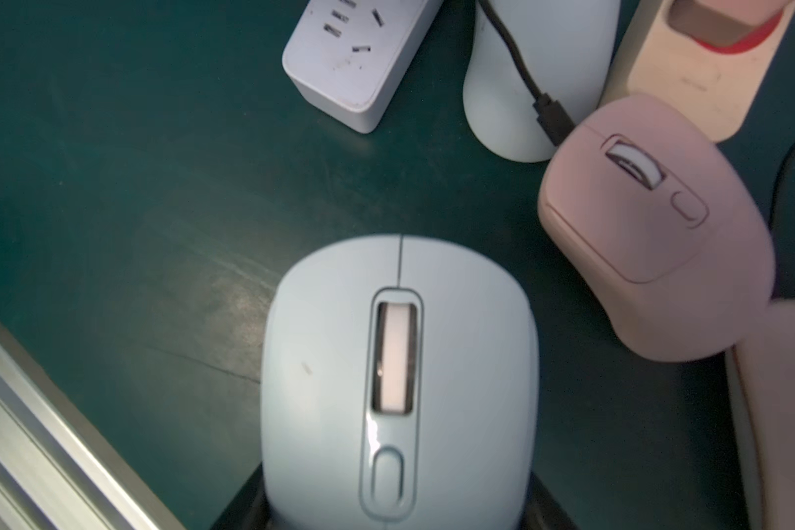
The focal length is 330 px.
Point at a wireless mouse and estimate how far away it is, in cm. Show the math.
Pixel: (649, 215)
Edges: (585, 120), (736, 341)
Span in the image = √((736 − 585)² + (341 − 120)²) = 268 px
Actual span ≈ 9.9 cm
Distance from the camera = focal length × actual span ÷ span in the image = 330 × 9.9 ÷ 268 = 12.2 cm
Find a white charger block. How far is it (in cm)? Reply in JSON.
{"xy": [352, 44], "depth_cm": 14.4}
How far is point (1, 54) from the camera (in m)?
0.178
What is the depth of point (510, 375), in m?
0.068
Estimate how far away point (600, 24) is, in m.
0.133
